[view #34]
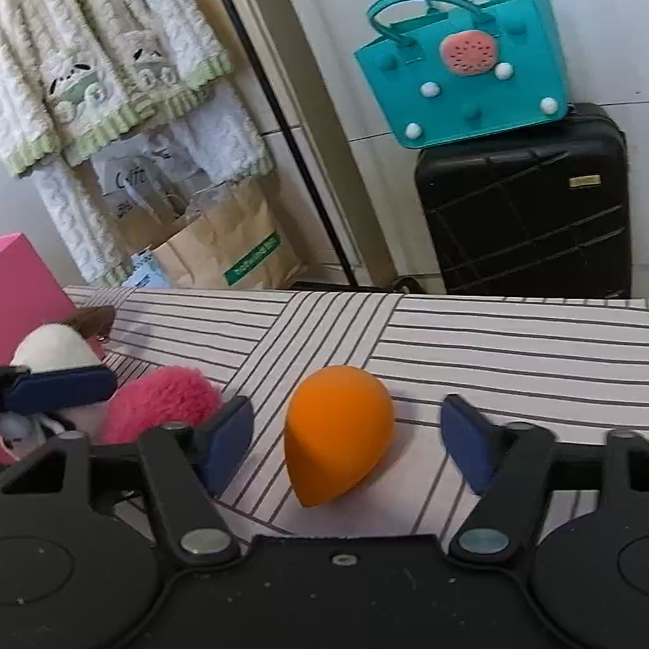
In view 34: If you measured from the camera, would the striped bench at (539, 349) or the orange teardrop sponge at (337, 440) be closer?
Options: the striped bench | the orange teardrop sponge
the orange teardrop sponge
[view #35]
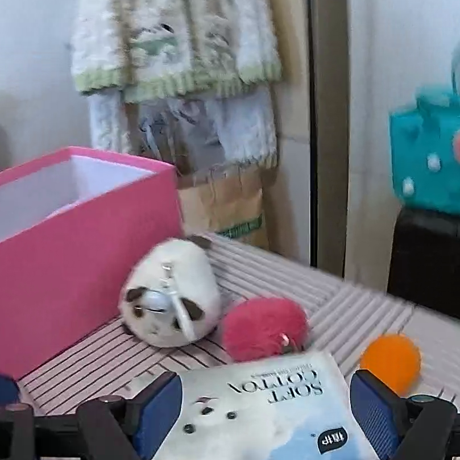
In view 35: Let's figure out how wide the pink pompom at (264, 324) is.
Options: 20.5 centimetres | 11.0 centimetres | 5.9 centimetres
5.9 centimetres
